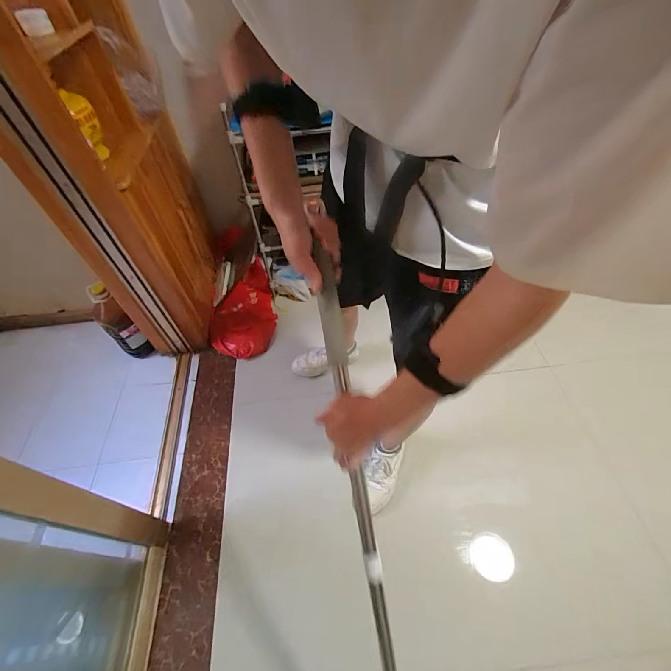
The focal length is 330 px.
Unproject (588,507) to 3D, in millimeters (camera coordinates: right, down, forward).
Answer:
(763, 521, 1010)

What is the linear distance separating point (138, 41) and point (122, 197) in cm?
43.1

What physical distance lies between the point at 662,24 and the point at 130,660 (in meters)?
1.247

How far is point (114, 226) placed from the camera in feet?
2.910

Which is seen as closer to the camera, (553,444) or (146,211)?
(146,211)

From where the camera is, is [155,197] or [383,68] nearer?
[383,68]

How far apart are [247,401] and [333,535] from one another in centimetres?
55.5

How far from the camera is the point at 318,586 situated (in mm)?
981

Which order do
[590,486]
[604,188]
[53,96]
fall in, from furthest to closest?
[590,486], [53,96], [604,188]

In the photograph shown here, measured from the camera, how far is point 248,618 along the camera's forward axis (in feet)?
2.909

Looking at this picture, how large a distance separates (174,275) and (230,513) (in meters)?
0.778

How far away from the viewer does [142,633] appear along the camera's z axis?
32.16 inches

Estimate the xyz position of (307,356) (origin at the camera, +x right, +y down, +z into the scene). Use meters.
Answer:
(-0.105, 0.077, 1.245)

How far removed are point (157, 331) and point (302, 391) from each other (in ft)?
1.978

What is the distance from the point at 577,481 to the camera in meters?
1.074

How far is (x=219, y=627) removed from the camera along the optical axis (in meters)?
0.851

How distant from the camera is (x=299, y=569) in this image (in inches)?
39.62

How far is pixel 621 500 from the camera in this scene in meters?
1.024

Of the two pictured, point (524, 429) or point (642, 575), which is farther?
point (524, 429)

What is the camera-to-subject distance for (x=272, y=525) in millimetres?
1068

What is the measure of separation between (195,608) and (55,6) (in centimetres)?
144.2

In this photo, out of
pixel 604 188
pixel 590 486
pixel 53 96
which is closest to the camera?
pixel 604 188

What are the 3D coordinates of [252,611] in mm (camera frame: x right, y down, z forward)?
(-225, 746, 900)
